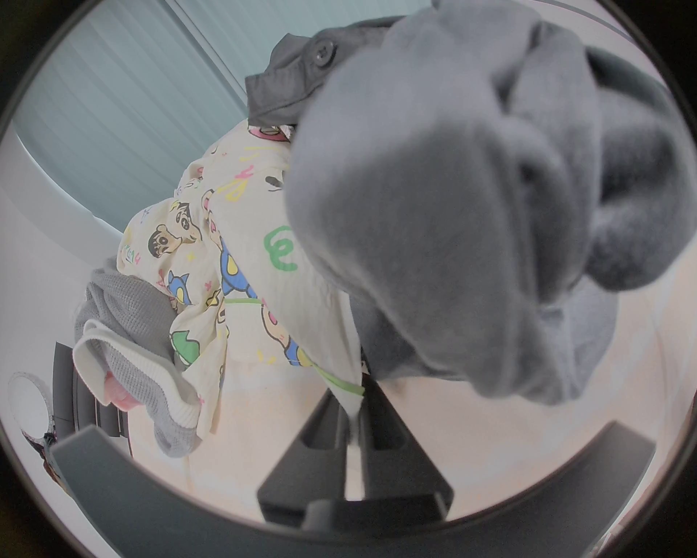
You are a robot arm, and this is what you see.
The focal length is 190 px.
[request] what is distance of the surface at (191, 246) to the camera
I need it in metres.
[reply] Around 0.135 m.
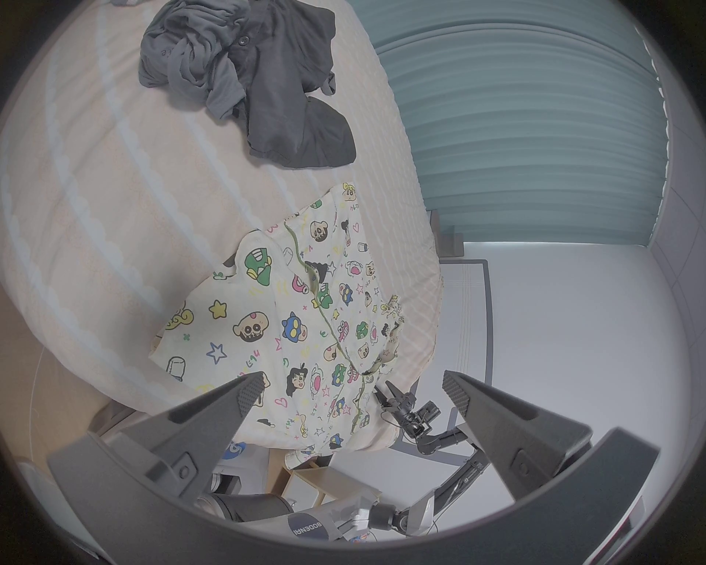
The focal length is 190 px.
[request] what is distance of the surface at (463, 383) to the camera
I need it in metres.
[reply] Around 0.073 m.
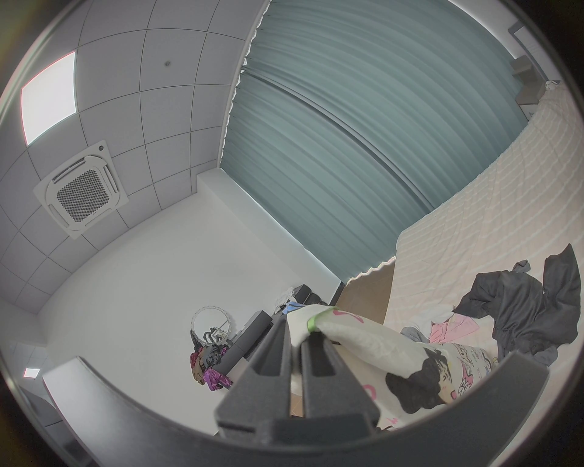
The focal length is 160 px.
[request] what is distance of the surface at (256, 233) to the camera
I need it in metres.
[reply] Around 2.199 m.
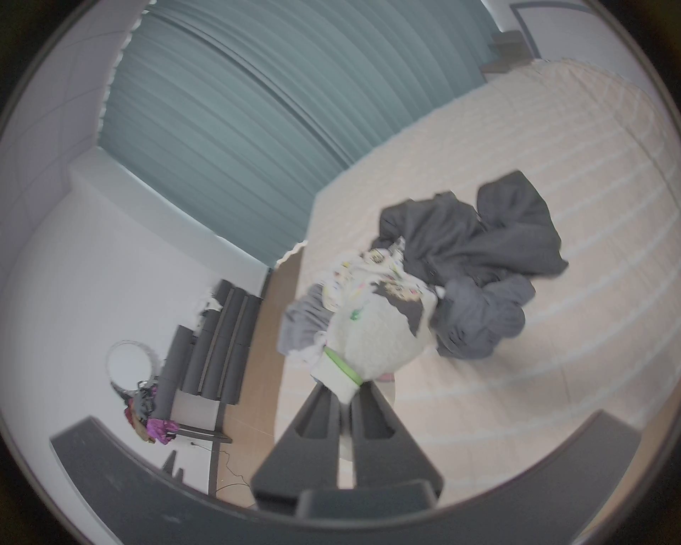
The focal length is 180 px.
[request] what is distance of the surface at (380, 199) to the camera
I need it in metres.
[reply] Around 0.661 m.
